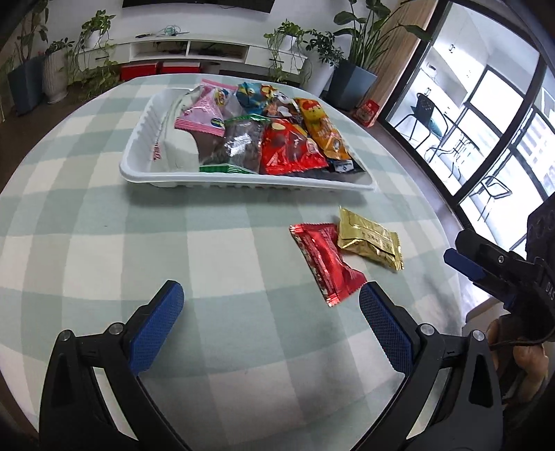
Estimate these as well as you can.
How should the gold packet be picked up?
Gently, without crushing it
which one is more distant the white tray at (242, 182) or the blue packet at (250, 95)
blue packet
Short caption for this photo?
Robot gripper facing snack-like packets on a table
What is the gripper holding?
Nothing
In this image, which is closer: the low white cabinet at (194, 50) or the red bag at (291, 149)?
red bag
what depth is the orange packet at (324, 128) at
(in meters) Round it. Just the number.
0.23
